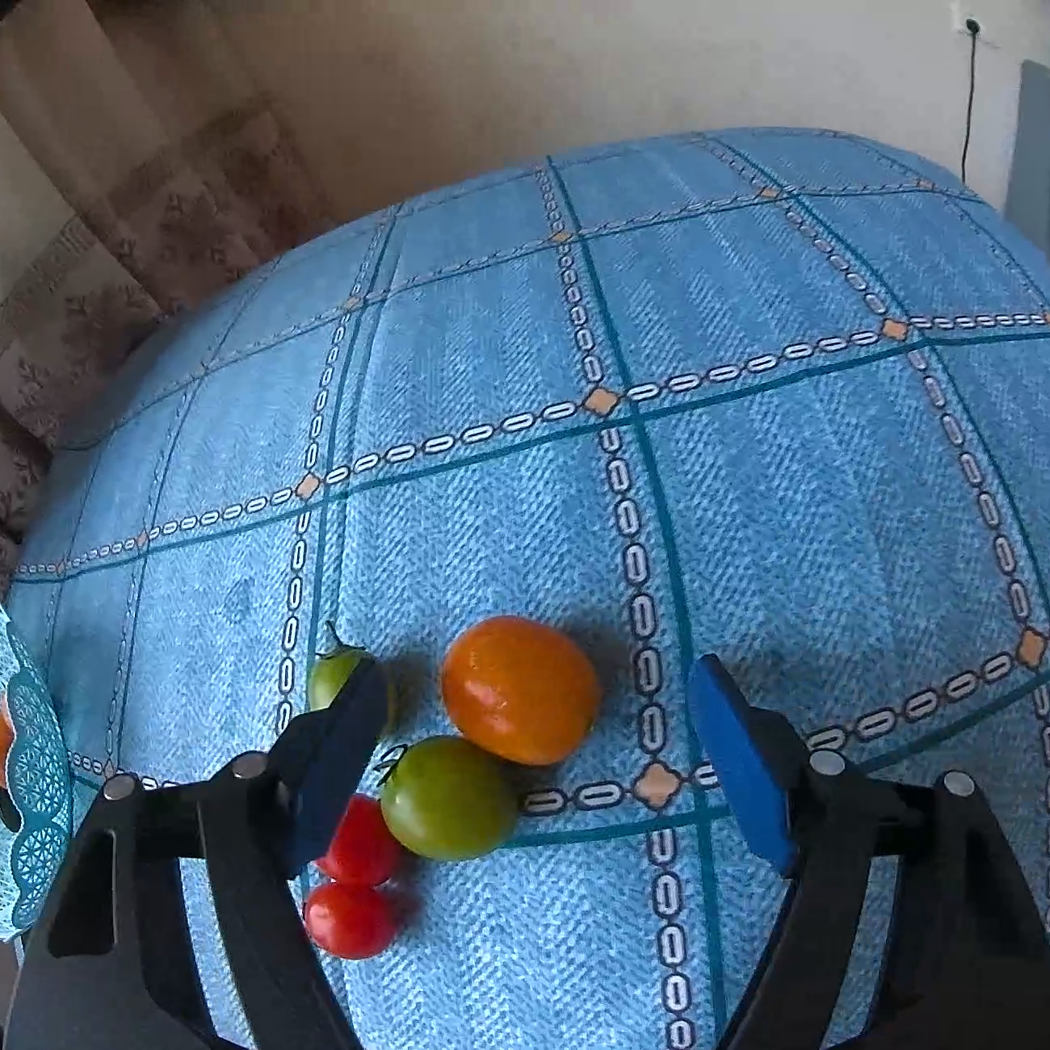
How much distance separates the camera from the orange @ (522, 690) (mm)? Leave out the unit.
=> 111
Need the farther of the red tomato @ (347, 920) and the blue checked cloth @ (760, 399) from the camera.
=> blue checked cloth
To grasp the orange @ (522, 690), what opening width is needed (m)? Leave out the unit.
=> 0.040
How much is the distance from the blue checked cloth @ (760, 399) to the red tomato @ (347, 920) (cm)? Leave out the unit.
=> 21.0
